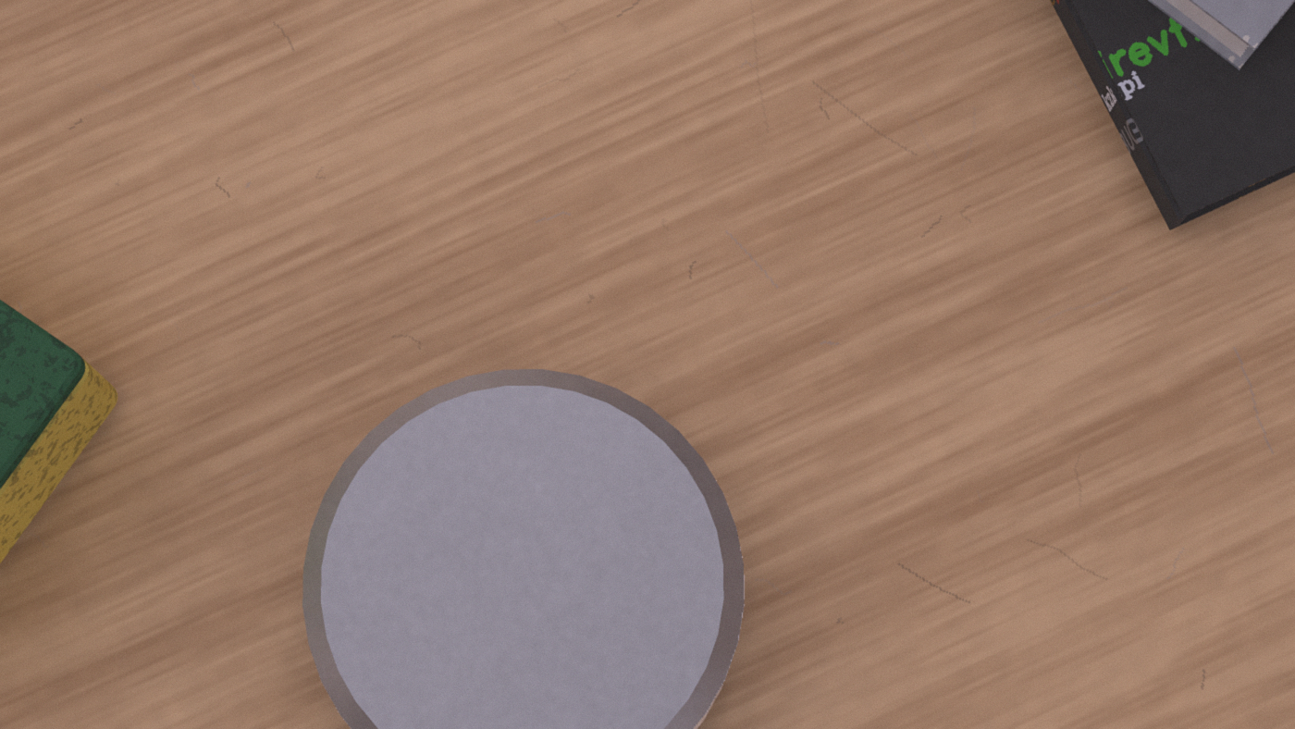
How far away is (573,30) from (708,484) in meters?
0.111

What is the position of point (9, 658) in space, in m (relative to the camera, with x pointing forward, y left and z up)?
(0.541, 0.129, -0.060)

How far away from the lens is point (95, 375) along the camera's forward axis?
528 mm

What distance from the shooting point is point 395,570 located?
0.509 meters

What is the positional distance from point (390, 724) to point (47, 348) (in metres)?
0.098

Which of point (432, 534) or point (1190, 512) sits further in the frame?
point (1190, 512)

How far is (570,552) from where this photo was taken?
51.0cm

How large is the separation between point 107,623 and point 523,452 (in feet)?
0.319

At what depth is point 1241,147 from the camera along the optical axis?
21.66 inches

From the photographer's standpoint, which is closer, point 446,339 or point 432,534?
point 432,534

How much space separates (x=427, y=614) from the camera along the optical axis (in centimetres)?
50.8

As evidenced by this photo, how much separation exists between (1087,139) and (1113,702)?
0.118 metres

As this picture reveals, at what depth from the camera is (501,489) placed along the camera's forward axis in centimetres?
51.2

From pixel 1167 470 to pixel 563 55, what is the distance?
15.3 cm

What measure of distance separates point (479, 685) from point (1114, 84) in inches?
7.16

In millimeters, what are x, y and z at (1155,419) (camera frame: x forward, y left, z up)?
(550, -105, -11)

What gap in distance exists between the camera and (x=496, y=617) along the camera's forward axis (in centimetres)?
50.7

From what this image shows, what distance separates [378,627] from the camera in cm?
50.7

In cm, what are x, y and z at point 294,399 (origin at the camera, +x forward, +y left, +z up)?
(55.1, 7.3, -0.7)

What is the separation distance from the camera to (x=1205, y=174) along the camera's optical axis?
54.9 centimetres
